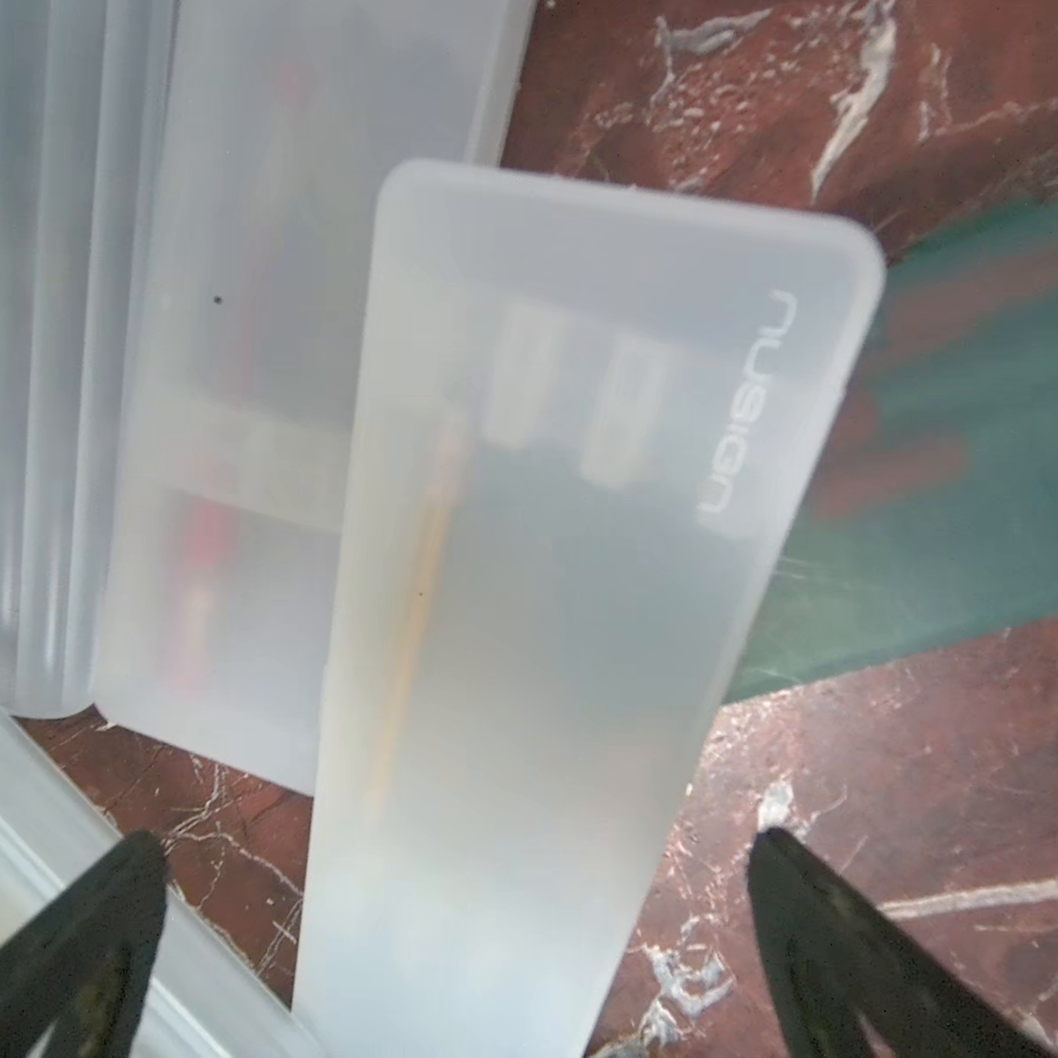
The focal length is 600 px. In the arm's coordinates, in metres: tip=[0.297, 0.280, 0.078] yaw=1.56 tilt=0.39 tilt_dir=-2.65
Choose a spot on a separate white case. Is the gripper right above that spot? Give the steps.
Separate white case: at (611, 343)
Going straight down, the gripper lands at: (478, 779)
Gap right in the image ≈ 0.021 m
Gap up in the image ≈ 0.075 m
Image right, in the arm's axes = (cos(yaw), sin(yaw)) = (cos(1.56), sin(1.56)) = (0.011, 1.000)
Image up, in the arm's axes = (-sin(yaw), cos(yaw)) = (-1.000, 0.011)
Move = gap right * image right + gap up * image up = 0.021 * (0.011, 1.000) + 0.075 * (-1.000, 0.011) = (-0.075, 0.022) m
Target = tip + move = (0.297, 0.280) + (-0.075, 0.022) = (0.222, 0.302) m
Distance to move = sqrt((-0.075)^2 + 0.022^2) = 0.078 m
Lined up (within 0.02 m)? 0.078 >= 0.02, so no
